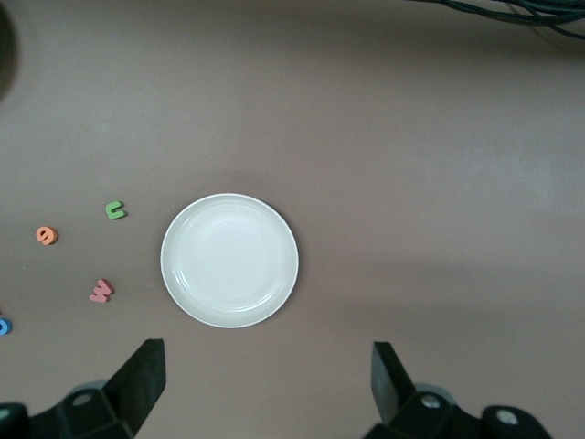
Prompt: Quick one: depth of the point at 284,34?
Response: about 20 inches

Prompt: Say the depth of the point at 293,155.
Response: about 21 inches

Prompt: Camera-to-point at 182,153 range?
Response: about 20 inches

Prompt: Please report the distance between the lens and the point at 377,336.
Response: about 22 inches

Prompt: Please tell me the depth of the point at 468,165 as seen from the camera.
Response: about 21 inches

